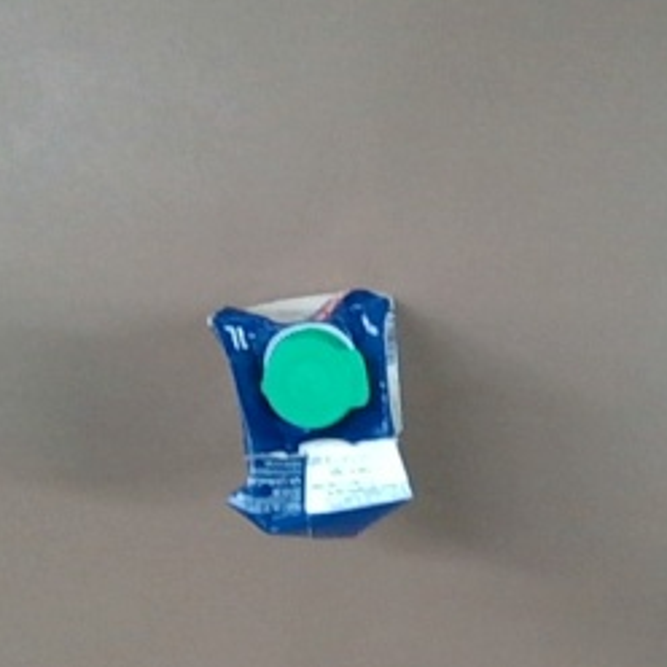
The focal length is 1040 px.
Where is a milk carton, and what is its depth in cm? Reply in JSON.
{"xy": [316, 412], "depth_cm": 33.3}
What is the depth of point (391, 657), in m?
0.552
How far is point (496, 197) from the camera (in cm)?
51.4
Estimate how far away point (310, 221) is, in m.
0.520
